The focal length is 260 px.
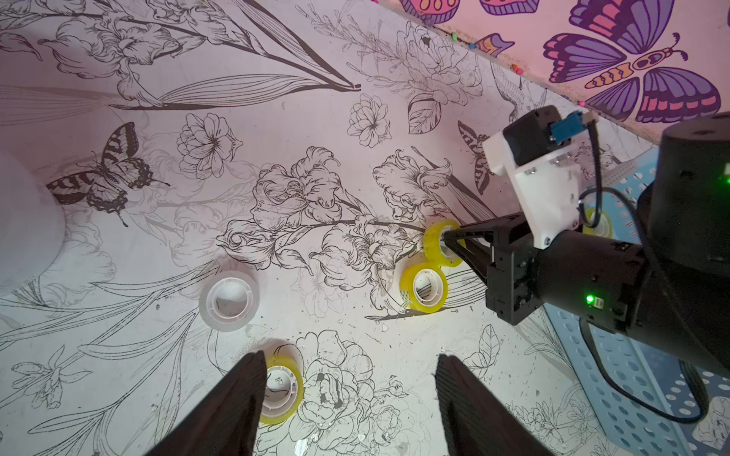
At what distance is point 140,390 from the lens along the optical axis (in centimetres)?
19.8

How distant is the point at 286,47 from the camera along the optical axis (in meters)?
0.293

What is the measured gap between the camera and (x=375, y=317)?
0.261 m

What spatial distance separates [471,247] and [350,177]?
14.0 cm

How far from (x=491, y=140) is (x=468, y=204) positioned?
13.8 centimetres

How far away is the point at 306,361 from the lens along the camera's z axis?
0.774 feet

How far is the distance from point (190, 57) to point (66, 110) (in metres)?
0.113

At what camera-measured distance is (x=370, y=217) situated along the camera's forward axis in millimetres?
281

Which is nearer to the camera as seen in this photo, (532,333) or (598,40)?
(532,333)

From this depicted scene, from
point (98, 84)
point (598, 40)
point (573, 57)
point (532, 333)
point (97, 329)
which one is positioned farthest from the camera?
point (573, 57)

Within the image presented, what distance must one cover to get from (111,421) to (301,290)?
16.2 cm

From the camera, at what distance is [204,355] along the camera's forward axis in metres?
0.215

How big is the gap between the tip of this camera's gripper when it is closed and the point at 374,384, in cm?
18.1

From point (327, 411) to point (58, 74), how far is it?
0.370 m

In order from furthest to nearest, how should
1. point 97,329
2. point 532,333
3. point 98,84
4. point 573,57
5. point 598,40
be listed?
point 573,57 → point 598,40 → point 532,333 → point 98,84 → point 97,329

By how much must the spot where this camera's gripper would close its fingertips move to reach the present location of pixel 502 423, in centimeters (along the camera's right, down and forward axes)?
(3.6, -0.5, -3.4)

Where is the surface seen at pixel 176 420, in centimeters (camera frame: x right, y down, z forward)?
(-13.8, 14.5, 20.1)

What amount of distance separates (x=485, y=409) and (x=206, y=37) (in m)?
0.359

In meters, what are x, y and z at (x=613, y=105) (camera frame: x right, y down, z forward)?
(0.461, -0.195, 0.451)

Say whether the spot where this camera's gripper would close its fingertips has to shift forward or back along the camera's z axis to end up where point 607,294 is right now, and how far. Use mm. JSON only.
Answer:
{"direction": "forward", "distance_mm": 57}

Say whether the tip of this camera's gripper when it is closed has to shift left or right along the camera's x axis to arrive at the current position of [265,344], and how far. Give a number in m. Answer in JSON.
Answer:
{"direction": "left", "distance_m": 0.078}

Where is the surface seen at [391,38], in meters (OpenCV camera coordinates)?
(0.051, -0.230, 0.339)

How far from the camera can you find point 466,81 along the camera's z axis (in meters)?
0.363

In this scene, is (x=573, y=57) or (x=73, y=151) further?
(x=573, y=57)

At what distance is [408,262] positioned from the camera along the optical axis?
11.14 inches

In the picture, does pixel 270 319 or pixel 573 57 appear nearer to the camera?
pixel 270 319

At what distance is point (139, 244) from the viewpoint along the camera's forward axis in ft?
0.712
